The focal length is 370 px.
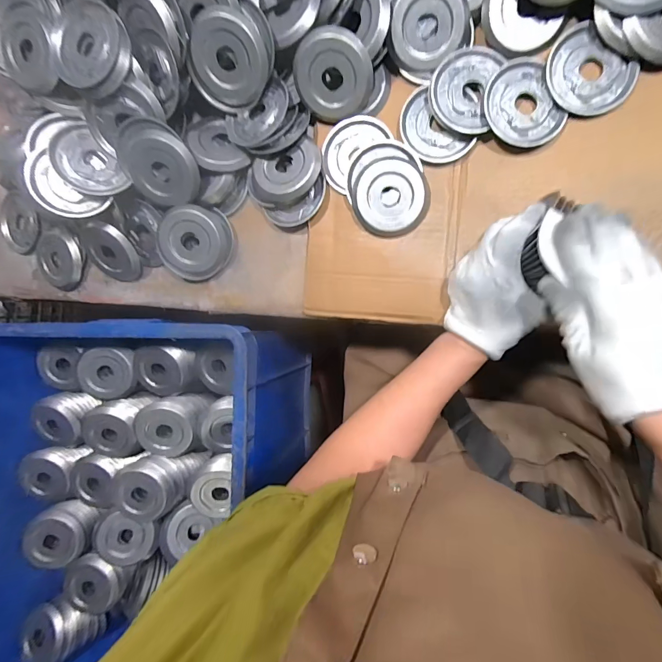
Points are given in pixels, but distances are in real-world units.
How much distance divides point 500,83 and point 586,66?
8.5 cm

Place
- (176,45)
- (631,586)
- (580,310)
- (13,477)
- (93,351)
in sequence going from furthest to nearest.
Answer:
(13,477) > (93,351) > (176,45) > (580,310) > (631,586)

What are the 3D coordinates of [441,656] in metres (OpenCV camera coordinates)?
(0.052, 0.149, 0.173)

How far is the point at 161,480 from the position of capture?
55.2 cm

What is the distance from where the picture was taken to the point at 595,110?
34.6cm

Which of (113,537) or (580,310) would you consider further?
(113,537)

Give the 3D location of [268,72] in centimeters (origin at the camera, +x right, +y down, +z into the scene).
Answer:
(-6.7, -28.9, 40.6)

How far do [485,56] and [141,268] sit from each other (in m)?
0.49

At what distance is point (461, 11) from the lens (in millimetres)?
355

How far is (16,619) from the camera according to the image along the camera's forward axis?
24.85 inches

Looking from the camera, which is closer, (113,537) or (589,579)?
(589,579)

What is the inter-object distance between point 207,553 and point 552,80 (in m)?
0.51

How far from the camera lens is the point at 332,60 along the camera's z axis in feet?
1.25

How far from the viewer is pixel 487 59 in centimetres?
36.6

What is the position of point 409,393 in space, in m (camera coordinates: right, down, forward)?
(0.080, 0.061, 0.364)

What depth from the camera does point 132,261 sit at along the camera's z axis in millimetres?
510

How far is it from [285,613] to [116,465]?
504 millimetres

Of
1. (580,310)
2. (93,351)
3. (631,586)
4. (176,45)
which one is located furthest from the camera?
(93,351)

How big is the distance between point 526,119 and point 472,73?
0.08m

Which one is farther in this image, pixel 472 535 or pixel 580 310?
pixel 580 310

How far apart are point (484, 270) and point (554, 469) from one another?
218 mm

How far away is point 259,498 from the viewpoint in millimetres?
317

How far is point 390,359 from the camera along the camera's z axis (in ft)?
1.85
